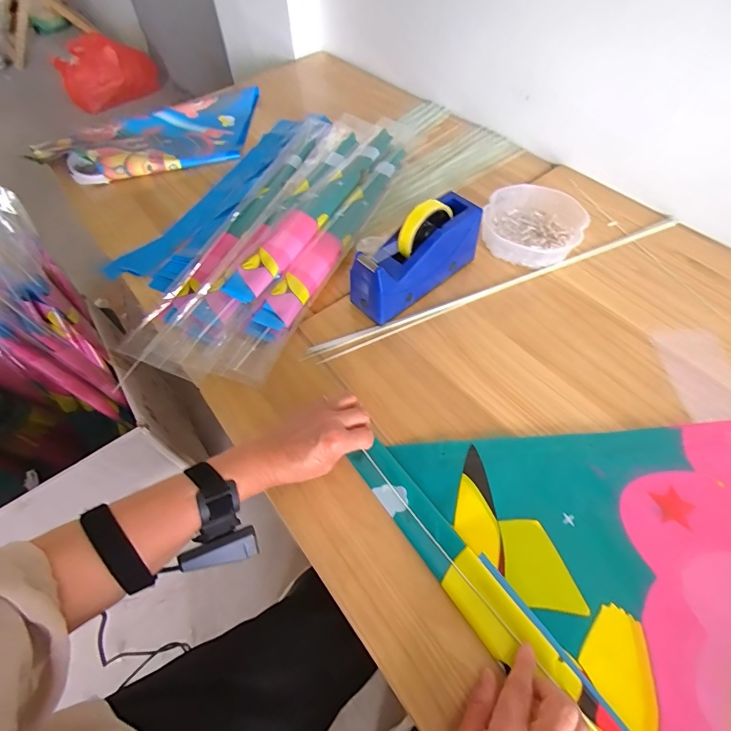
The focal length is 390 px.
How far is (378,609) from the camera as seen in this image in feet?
1.23

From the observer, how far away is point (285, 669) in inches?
14.29

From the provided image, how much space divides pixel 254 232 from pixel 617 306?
559 millimetres

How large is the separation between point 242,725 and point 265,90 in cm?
123.9

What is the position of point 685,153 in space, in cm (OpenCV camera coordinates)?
(57.4, -38.1, 70.4)

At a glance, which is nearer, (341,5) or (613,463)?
(613,463)

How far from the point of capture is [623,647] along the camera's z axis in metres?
0.35

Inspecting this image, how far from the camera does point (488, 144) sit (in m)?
0.83

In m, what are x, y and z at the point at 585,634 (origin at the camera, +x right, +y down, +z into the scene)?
(0.202, 0.246, 0.360)

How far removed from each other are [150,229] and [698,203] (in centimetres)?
117.6

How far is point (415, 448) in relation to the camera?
46.1cm

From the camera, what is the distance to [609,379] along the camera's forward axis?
0.51 metres

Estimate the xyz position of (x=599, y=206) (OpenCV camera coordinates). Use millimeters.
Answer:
(419, -285, 703)

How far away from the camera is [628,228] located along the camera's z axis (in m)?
0.67

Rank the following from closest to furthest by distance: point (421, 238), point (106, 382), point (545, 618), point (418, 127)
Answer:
point (545, 618)
point (421, 238)
point (106, 382)
point (418, 127)

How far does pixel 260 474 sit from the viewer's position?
1.254 ft

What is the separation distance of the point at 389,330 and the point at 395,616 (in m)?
0.34

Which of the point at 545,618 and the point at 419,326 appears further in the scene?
the point at 419,326

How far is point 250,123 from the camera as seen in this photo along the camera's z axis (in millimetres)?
930

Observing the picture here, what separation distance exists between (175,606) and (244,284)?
739mm

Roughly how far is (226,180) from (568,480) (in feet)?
2.63

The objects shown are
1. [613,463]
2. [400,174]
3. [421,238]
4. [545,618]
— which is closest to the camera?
[545,618]
